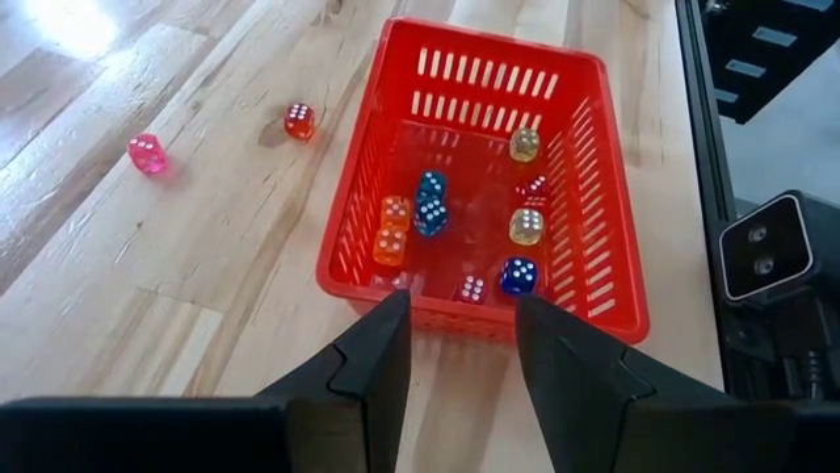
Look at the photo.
If the image is given a quarter turn clockwise, would the pink die at (x=146, y=153) end up below or above the red die at (x=301, y=121)?

Above.

With x increasing rightward, is the step dx from the pink die at (x=146, y=153) to the image centre positive?

Yes.

